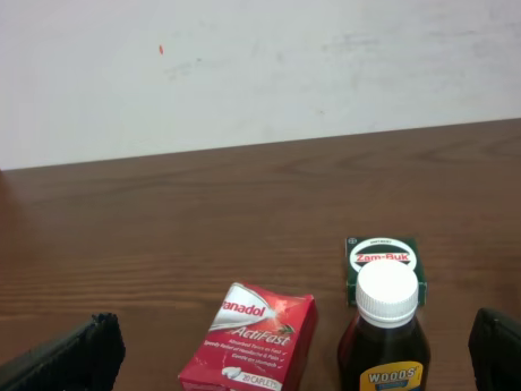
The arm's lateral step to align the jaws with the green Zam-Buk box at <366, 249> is 71 mm to the right.
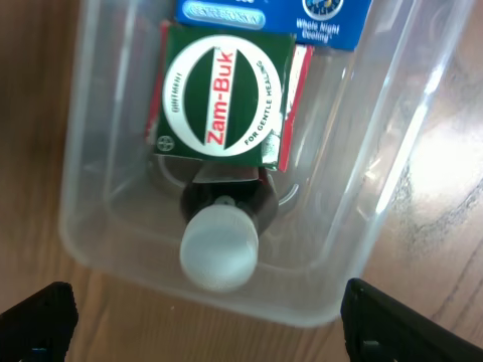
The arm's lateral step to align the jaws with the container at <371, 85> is 109 mm to the right.
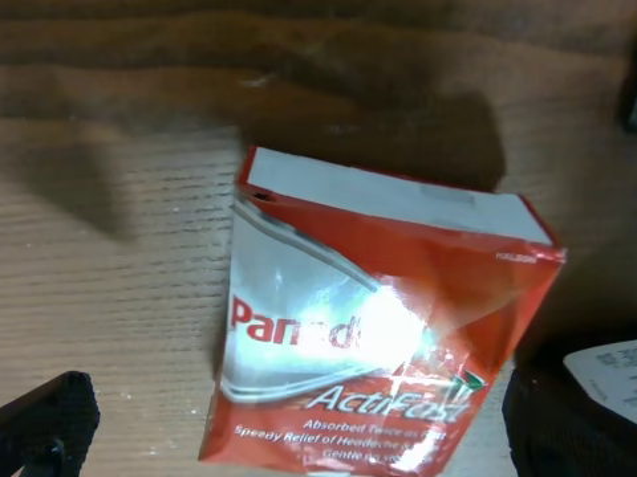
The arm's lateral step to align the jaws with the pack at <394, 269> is 22 mm to the right.
